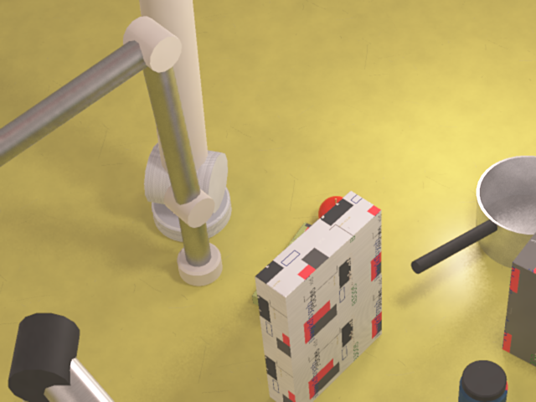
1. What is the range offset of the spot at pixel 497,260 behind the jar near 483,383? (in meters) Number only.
0.30
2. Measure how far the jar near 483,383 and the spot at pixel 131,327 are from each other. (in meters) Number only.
0.59
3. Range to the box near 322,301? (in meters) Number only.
1.80
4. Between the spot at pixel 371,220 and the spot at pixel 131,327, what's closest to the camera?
spot at pixel 371,220
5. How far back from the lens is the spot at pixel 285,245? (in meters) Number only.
2.15
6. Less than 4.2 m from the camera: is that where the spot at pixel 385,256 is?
Yep
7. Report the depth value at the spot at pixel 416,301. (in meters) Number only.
2.06
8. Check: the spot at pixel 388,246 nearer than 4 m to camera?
Yep
